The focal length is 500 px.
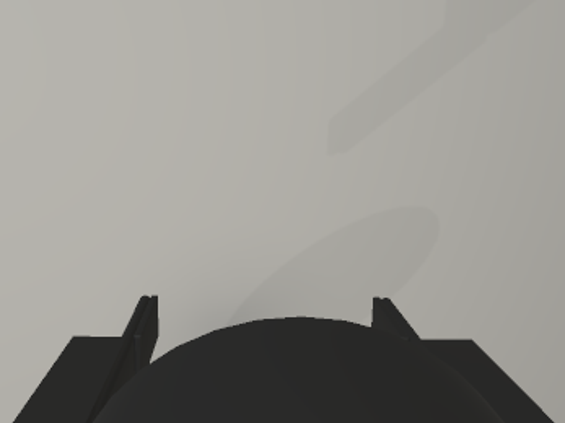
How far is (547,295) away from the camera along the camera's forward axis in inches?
10.57

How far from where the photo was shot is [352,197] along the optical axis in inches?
8.75

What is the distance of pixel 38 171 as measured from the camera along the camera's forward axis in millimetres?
178

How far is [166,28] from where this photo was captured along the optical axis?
0.601 ft

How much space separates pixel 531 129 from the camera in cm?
24.5

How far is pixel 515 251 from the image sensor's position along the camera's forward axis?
0.26 meters

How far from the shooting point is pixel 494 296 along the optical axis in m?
0.26

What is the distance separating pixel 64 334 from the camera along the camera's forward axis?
194 millimetres

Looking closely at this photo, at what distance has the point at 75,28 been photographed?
17.3 cm
